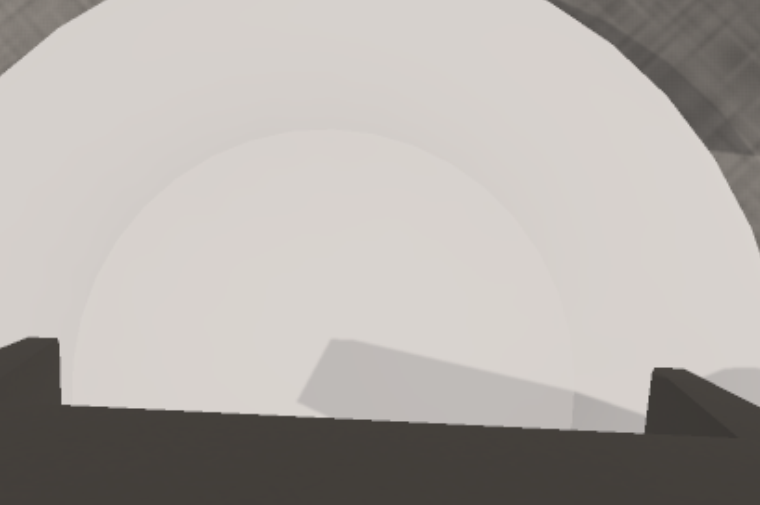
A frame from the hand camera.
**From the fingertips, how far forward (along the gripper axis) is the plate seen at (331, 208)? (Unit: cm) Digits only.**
5.1

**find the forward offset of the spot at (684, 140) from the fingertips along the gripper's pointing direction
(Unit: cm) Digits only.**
4.8

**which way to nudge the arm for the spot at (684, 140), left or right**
right

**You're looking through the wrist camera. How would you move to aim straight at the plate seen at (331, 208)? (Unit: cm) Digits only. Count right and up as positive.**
(-0.6, 2.4)

